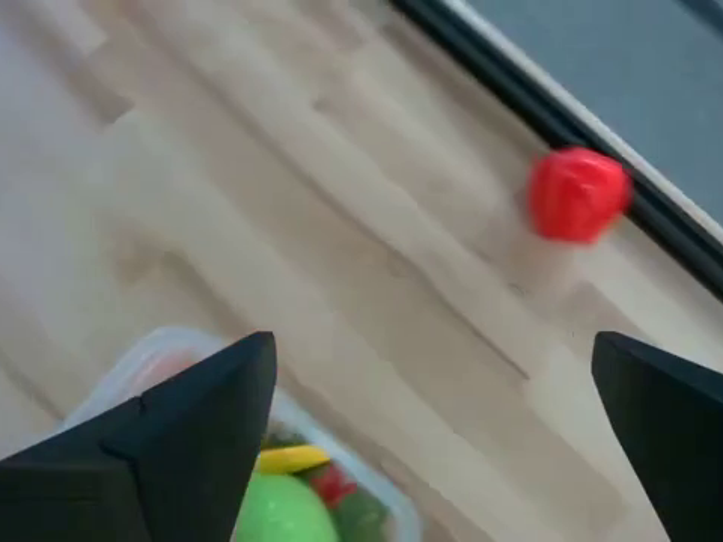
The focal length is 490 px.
The gap from the gripper tips to the red cherry @ (x=580, y=187) is around 0.211 m.
